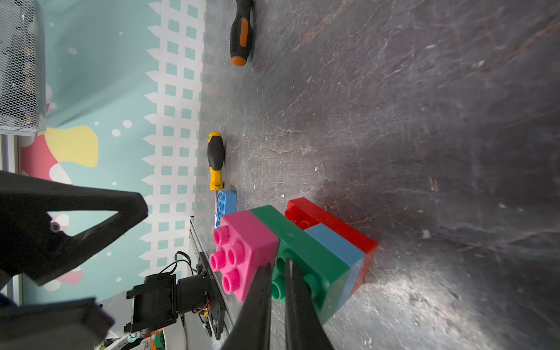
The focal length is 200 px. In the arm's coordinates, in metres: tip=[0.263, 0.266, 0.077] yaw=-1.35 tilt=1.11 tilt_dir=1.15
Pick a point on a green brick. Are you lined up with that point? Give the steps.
Green brick: pixel (323, 269)
Where the gripper would land if lowered vertically: (277, 281)
Gap right in the image ≈ 0.021 m
Gap up in the image ≈ 0.010 m
Image right, in the arm's axes = (cos(yaw), sin(yaw)) = (cos(-1.35), sin(-1.35)) = (0.219, -0.976)
Image up, in the arm's axes = (-sin(yaw), cos(yaw)) = (0.976, 0.219)
Move = gap right * image right + gap up * image up = 0.021 * (0.219, -0.976) + 0.010 * (0.976, 0.219) = (0.014, -0.018) m
Goal = tip + move = (0.263, 0.266) + (0.014, -0.018) = (0.277, 0.248) m
Length of the move = sqrt(0.014^2 + (-0.018)^2) = 0.023 m
Lined up (within 0.02 m)? 0.023 >= 0.02, so no
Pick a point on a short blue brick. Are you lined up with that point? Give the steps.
Short blue brick: pixel (333, 242)
Where the gripper would land if lowered vertically: (277, 281)
Gap right in the image ≈ 0.007 m
Gap up in the image ≈ 0.015 m
Image right, in the arm's axes = (cos(yaw), sin(yaw)) = (cos(-1.35), sin(-1.35)) = (0.219, -0.976)
Image up, in the arm's axes = (-sin(yaw), cos(yaw)) = (0.976, 0.219)
Move = gap right * image right + gap up * image up = 0.007 * (0.219, -0.976) + 0.015 * (0.976, 0.219) = (0.016, -0.004) m
Goal = tip + move = (0.263, 0.266) + (0.016, -0.004) = (0.279, 0.262) m
Length of the move = sqrt(0.016^2 + (-0.004)^2) = 0.016 m
Lined up (within 0.02 m)? 0.016 < 0.02, so yes
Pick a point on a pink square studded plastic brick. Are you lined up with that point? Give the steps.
Pink square studded plastic brick: pixel (246, 242)
Where the gripper would land if lowered vertically: (277, 281)
Gap right in the image ≈ -0.002 m
Gap up in the image ≈ 0.019 m
Image right, in the arm's axes = (cos(yaw), sin(yaw)) = (cos(-1.35), sin(-1.35)) = (0.219, -0.976)
Image up, in the arm's axes = (-sin(yaw), cos(yaw)) = (0.976, 0.219)
Move = gap right * image right + gap up * image up = -0.002 * (0.219, -0.976) + 0.019 * (0.976, 0.219) = (0.018, 0.006) m
Goal = tip + move = (0.263, 0.266) + (0.018, 0.006) = (0.281, 0.272) m
Length of the move = sqrt(0.018^2 + 0.006^2) = 0.019 m
Lined up (within 0.02 m)? 0.019 < 0.02, so yes
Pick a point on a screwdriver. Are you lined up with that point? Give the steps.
Screwdriver: pixel (242, 32)
Where the gripper would land if lowered vertically: (277, 281)
Gap right in the image ≈ -0.166 m
Gap up in the image ≈ 0.253 m
Image right, in the arm's axes = (cos(yaw), sin(yaw)) = (cos(-1.35), sin(-1.35)) = (0.219, -0.976)
Image up, in the arm's axes = (-sin(yaw), cos(yaw)) = (0.976, 0.219)
Move = gap right * image right + gap up * image up = -0.166 * (0.219, -0.976) + 0.253 * (0.976, 0.219) = (0.211, 0.217) m
Goal = tip + move = (0.263, 0.266) + (0.211, 0.217) = (0.474, 0.483) m
Length of the move = sqrt(0.211^2 + 0.217^2) = 0.303 m
Lined up (within 0.02 m)? 0.303 >= 0.02, so no
